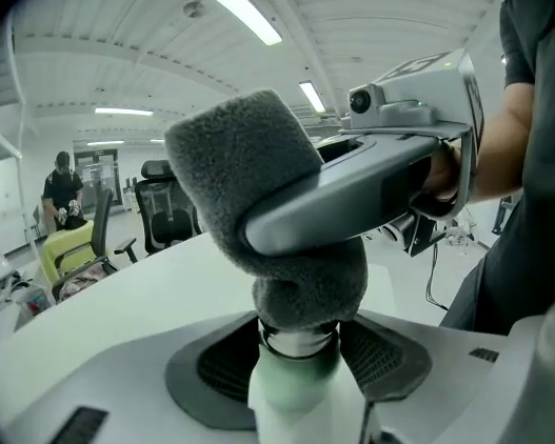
- sensor-to-pixel (428, 117) distance: 6.9 centimeters
- farther from viewpoint pixel (262, 180) vs pixel (205, 235): pixel (205, 235)
- measured depth of pixel (189, 218): 122.9 centimeters
